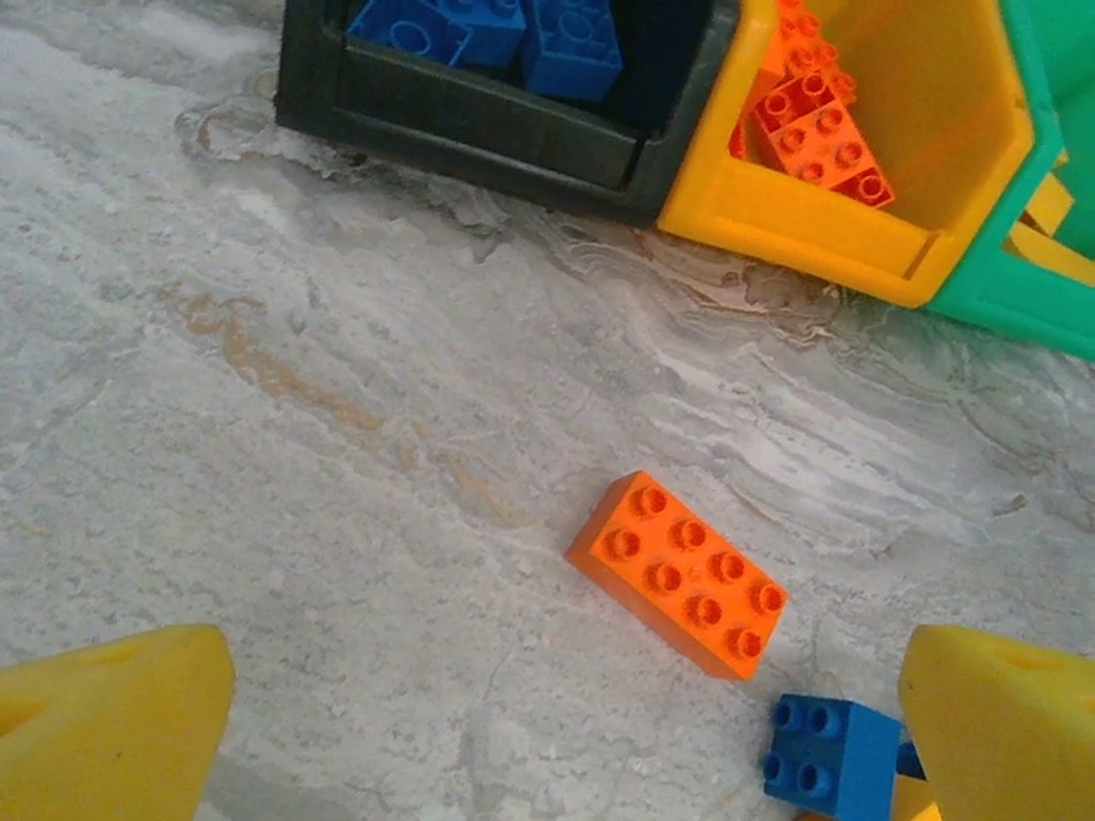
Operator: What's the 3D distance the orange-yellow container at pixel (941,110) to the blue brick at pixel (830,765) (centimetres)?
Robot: Around 24.0 cm.
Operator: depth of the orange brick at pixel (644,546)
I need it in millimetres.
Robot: Around 193 mm.
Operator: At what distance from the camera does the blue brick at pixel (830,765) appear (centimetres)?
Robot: Around 19.0 cm.
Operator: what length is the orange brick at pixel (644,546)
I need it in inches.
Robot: Around 2.5 in.
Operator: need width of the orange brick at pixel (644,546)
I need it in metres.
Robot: Around 0.035 m.
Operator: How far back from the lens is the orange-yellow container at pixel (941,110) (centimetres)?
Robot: Around 25.9 cm.
